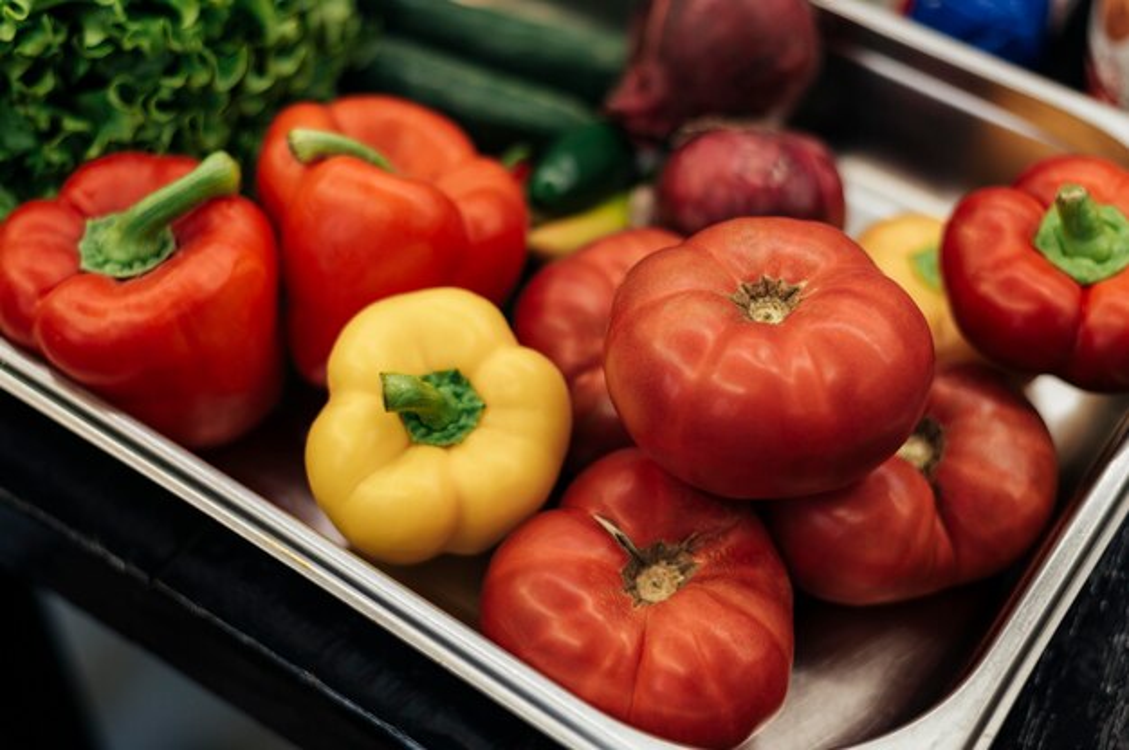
1. Depth estimate for the red onion located at (749,179), please. Report lengths in mm. No need to be exact.
About 718mm
2. Say the depth of the red bell pepper located at (381,211). Report lengths in mm. No need to be exact.
About 689mm
3. Distance of the cucumber located at (466,92) from the lens in mm? No need to be exact.
About 824mm
4. Range to the yellow bell pepper located at (435,429) in mm? No need to be exact.
About 658mm
